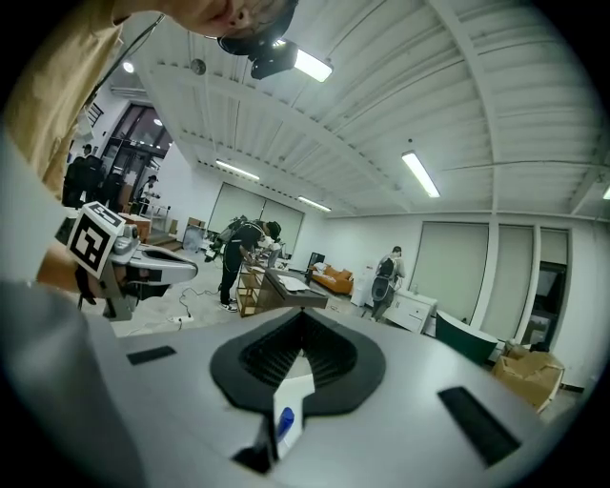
(1) distance camera point (358, 120)
[1] 5.24 m [2] 9.98 m [3] 1.44 m [4] 2.75 m
Solution: 3
(2) What's the depth of point (289, 160) in this frame?
[1] 2.91 m [2] 1.83 m
Solution: 1
(3) Point (183, 306) or point (202, 199), which one's closer?
[1] point (183, 306) [2] point (202, 199)
Solution: 1
(4) Depth reading at point (233, 211)?
[1] 18.70 m [2] 4.86 m [3] 9.53 m
Solution: 2
(5) is point (260, 156) further away than 6 m from cam
[1] Yes [2] No
Solution: 2
(6) Compute the depth of point (236, 309) in camera coordinates.
[1] 0.74 m [2] 1.17 m [3] 0.47 m [4] 1.84 m
Solution: 4
(7) Let me check the distance from point (233, 211) to point (289, 160).
[1] 1.59 m [2] 3.07 m
Solution: 2
